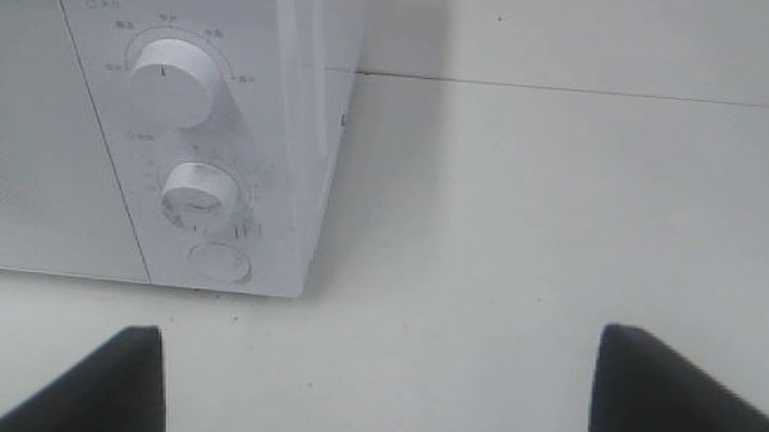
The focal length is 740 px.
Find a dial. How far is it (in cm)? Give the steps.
Pixel: (199, 192)
Edge pixels: (163, 188), (239, 206)
Size in the image = √((239 − 163)² + (206 − 188)²) = 78 px
True size ≈ 3.8 cm
Distance from the camera = focal length × true size ÷ size in the image = 740 × 3.8 ÷ 78 = 36.1 cm
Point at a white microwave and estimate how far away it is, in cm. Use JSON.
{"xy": [133, 27], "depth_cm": 32.1}
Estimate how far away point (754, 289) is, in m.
0.487
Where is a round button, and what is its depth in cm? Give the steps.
Pixel: (177, 82)
Edge pixels: (138, 58), (212, 108)
Size in the image = √((212 − 138)² + (108 − 58)²) = 89 px
True size ≈ 3.7 cm
Distance from the camera = focal length × true size ÷ size in the image = 740 × 3.7 ÷ 89 = 30.8 cm
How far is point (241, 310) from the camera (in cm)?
46.6
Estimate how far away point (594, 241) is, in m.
0.511
